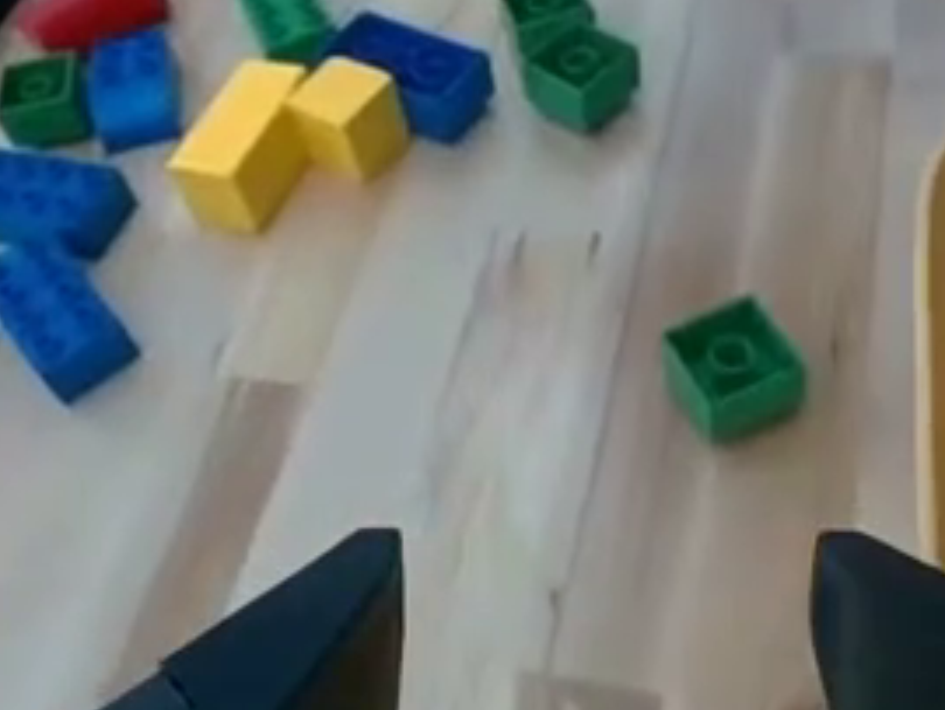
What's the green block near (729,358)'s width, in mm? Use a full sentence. From the image, the width of the green block near (729,358) is estimated at 37 millimeters.
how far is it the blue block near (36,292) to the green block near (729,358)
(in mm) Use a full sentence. The actual distance between the blue block near (36,292) and the green block near (729,358) is close to 238 millimeters.
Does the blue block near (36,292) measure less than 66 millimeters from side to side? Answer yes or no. Yes.
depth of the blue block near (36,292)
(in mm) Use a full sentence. In camera coordinates, the blue block near (36,292) has a depth of 394 millimeters.
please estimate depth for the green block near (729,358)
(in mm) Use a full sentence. The distance from the camera to the green block near (729,358) is 338 millimeters.
